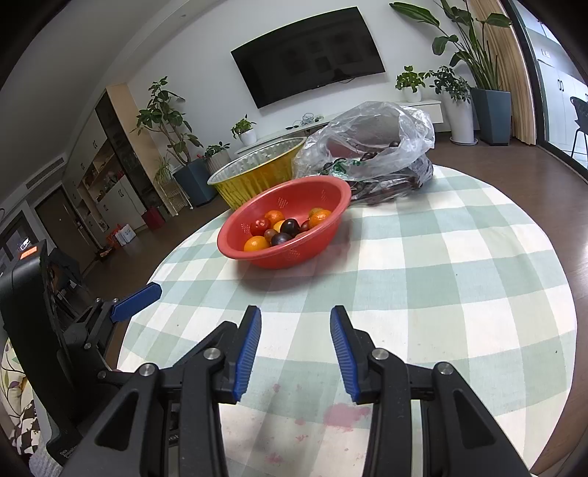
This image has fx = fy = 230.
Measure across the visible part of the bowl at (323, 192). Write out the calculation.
True span ≈ 17.2 cm
Opposite edges: (222, 254), (351, 196)
Span in pixels = sqrt((351 - 222)^2 + (254 - 196)^2) = 141 px
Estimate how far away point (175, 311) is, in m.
0.312
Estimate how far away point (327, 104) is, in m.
1.879
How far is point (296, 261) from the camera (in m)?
0.274
